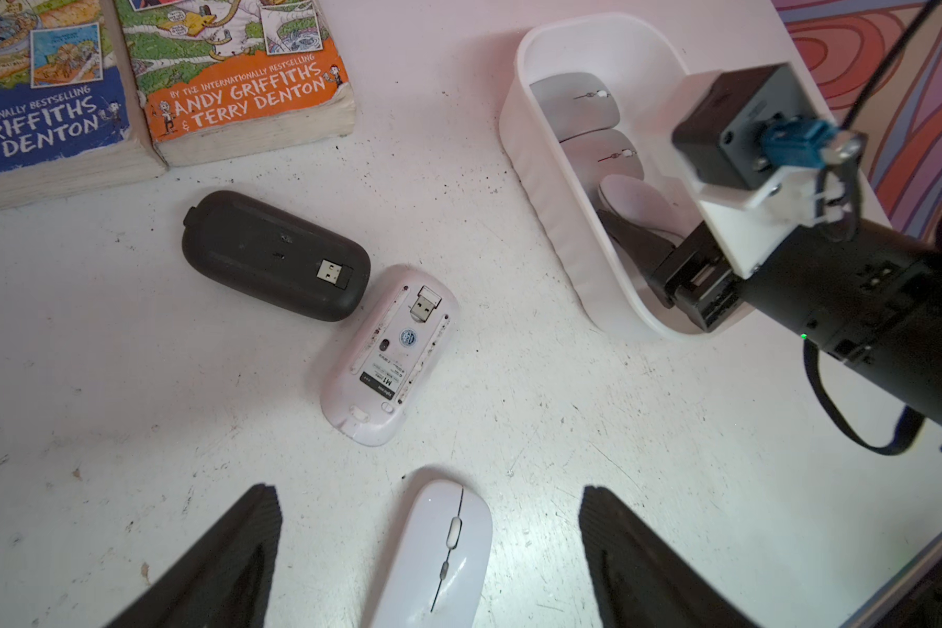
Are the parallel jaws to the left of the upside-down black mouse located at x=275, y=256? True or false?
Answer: False
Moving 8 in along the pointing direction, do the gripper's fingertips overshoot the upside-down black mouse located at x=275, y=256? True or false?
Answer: True
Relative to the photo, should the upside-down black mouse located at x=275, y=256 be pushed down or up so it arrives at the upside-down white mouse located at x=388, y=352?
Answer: down
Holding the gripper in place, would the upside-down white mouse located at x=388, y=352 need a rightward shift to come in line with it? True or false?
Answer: True
